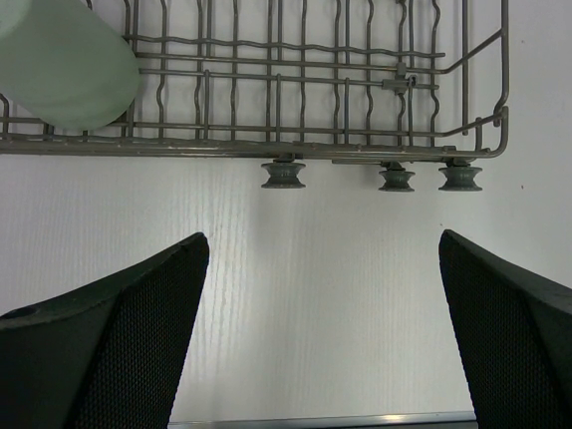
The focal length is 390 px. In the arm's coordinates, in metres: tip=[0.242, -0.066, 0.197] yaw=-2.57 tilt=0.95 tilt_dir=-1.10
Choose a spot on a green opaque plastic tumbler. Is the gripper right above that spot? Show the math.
Green opaque plastic tumbler: at (70, 69)
Spot straight below the gripper: (293, 226)
Offset right in the picture ≈ -0.134 m
Offset up in the picture ≈ 0.095 m
Picture right, in the arm's axes = (cos(yaw), sin(yaw)) = (cos(-2.57), sin(-2.57)) = (-0.841, -0.541)
Picture up, in the arm's axes = (-sin(yaw), cos(yaw)) = (0.541, -0.841)
Move = offset right × picture right + offset up × picture up = -0.134 × (-0.841, -0.541) + 0.095 × (0.541, -0.841) = (0.164, -0.007) m
Goal = tip + move = (0.242, -0.066) + (0.164, -0.007) = (0.406, -0.073) m
Distance to move = √(0.164² + (-0.007)²) = 0.164 m
Lined up (within 0.02 m)? 0.164 ≥ 0.02, so no
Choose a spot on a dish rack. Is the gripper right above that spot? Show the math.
Dish rack: at (337, 97)
Spot straight below the gripper: (293, 226)
Offset right in the picture ≈ 0.038 m
Offset up in the picture ≈ 0.110 m
Picture right, in the arm's axes = (cos(yaw), sin(yaw)) = (cos(-2.57), sin(-2.57)) = (-0.841, -0.541)
Picture up, in the arm's axes = (-sin(yaw), cos(yaw)) = (0.541, -0.841)
Move = offset right × picture right + offset up × picture up = 0.038 × (-0.841, -0.541) + 0.110 × (0.541, -0.841) = (0.028, -0.113) m
Goal = tip + move = (0.242, -0.066) + (0.028, -0.113) = (0.270, -0.179) m
Distance to move = √(0.028² + (-0.113)²) = 0.116 m
Lined up (within 0.02 m)? 0.116 ≥ 0.02, so no
